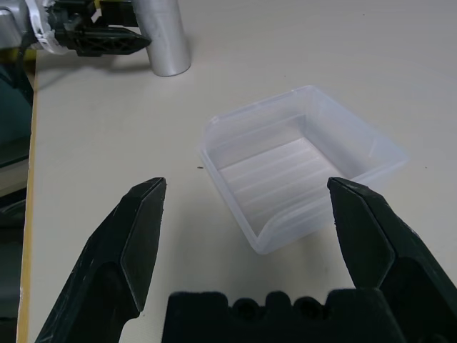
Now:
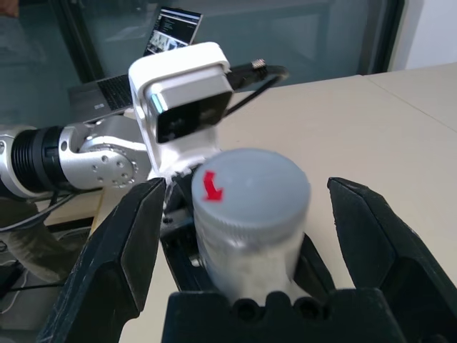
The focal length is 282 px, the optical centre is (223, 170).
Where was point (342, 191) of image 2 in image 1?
on the gripper
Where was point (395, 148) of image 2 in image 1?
[322, 14]
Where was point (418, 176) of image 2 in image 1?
[344, 27]
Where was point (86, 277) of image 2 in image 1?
on the gripper
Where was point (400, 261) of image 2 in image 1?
on the gripper
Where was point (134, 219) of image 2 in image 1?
on the gripper
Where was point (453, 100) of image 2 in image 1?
out of view
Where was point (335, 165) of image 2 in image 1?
[271, 32]
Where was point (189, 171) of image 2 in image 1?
out of view
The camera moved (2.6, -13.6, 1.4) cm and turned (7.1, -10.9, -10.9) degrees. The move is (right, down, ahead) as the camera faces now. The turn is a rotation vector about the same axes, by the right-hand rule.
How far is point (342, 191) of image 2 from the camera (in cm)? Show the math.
Same point in image 1: it moves with the camera, so can't triangulate
Depth by eye: about 11.2 cm
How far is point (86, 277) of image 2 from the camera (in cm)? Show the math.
Same point in image 1: it moves with the camera, so can't triangulate
Depth by eye: about 6.8 cm
